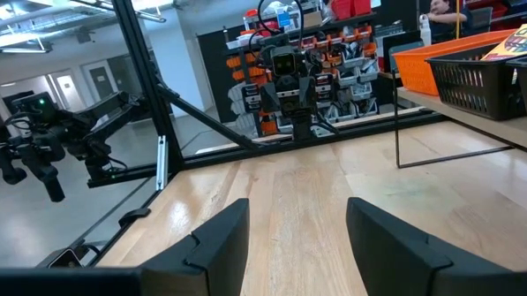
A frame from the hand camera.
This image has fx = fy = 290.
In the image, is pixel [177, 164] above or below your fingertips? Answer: above
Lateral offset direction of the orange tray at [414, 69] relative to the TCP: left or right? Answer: right
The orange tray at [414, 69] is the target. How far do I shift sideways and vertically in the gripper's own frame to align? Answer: right: 0.190 m, up: 0.036 m
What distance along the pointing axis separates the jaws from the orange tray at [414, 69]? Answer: 0.319 m
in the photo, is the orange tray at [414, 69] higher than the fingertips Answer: yes
